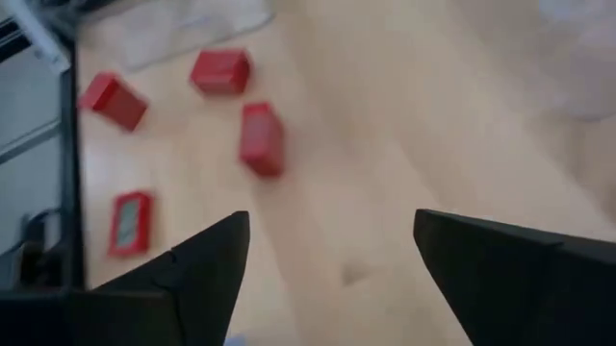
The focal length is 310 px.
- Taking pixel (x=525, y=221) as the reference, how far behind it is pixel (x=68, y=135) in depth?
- Roughly 17.2 cm.
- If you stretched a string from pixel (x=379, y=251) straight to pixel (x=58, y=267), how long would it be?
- Roughly 30.0 cm.
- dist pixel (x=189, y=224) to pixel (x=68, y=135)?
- Roughly 24.0 cm.
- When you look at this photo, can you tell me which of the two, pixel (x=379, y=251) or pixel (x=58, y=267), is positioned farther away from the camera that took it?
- Pixel (x=58, y=267).
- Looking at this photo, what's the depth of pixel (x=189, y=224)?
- Roughly 30.2 cm.
